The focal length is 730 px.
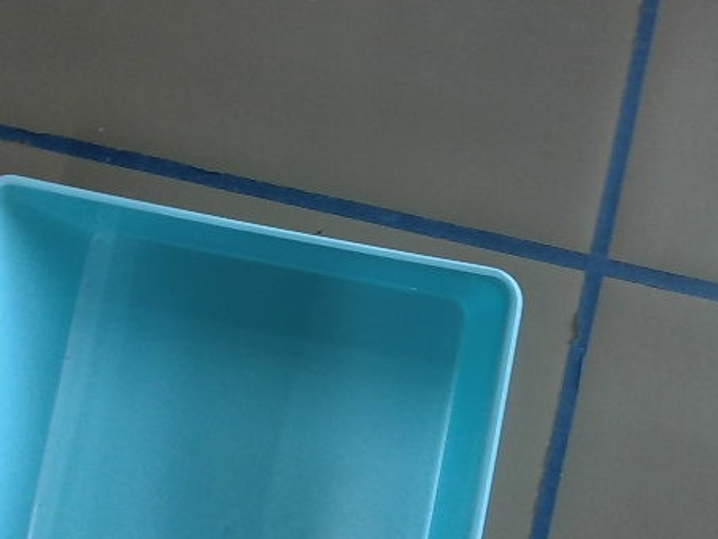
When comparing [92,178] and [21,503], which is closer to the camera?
[21,503]

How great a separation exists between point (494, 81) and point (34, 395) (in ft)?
1.043

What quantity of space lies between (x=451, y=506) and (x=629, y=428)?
0.388ft

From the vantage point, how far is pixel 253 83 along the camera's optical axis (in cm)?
44.6

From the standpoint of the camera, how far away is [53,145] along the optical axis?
44.6 centimetres

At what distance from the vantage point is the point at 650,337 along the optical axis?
0.425m

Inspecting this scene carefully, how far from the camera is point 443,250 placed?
0.434m

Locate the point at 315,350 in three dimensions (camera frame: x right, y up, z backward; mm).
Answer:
(-25, -47, -426)

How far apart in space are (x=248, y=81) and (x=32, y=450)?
0.246 metres

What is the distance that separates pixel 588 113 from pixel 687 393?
0.174 m

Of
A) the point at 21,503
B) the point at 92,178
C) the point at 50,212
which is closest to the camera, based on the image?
the point at 50,212

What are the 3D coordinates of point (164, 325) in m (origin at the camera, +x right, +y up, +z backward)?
(-0.113, -0.033, -0.430)

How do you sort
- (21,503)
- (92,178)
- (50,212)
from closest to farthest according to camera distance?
(50,212), (21,503), (92,178)

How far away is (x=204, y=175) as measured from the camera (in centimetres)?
44.2

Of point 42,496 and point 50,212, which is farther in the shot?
point 42,496

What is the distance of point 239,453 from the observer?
16.61 inches

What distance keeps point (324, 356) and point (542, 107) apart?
197mm

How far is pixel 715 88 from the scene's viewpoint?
43.7 centimetres

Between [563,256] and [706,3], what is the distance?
0.579 feet

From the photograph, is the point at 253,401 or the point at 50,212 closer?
the point at 50,212

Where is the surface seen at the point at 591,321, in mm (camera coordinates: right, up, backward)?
(136, -31, -427)

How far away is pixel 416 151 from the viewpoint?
0.439m

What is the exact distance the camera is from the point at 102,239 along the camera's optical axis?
0.431 m
